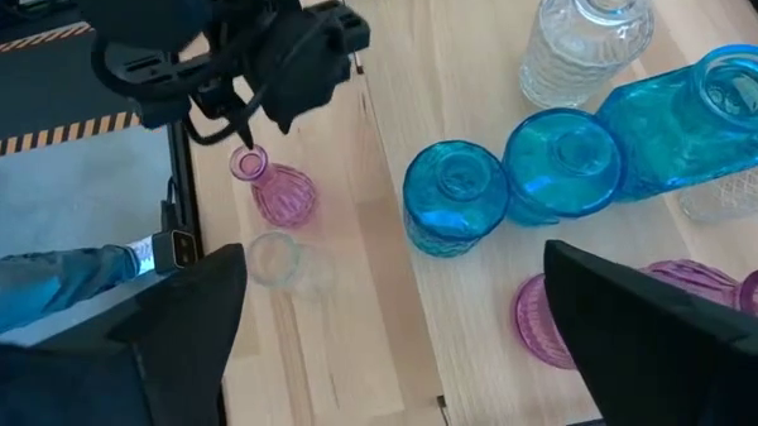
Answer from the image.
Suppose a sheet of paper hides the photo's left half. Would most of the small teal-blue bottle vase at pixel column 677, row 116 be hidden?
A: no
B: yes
A: no
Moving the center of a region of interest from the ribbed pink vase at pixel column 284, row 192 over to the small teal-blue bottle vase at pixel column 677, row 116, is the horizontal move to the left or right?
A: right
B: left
A: right
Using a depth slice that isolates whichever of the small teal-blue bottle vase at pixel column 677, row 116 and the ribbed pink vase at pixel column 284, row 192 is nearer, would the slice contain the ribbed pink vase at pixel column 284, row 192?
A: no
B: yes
A: no
